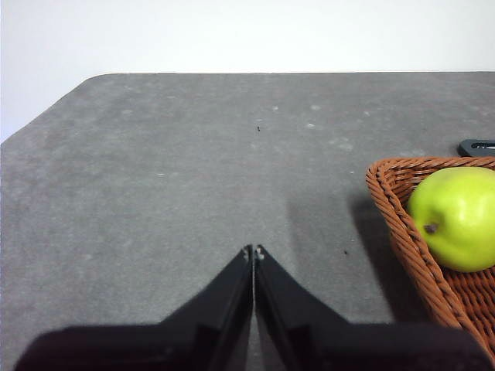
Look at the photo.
Q1. To line up with the gripper, should the green apple travel right or left across the picture?
A. left
B. right
A1. A. left

Q2. Compared with the brown wicker basket at (445, 297), is the gripper farther left?
A. No
B. Yes
A2. B. Yes

Q3. The green apple remains still. In the picture, must the brown wicker basket at (445, 297) travel down or up to get to it?
A. down
B. up
A3. B. up

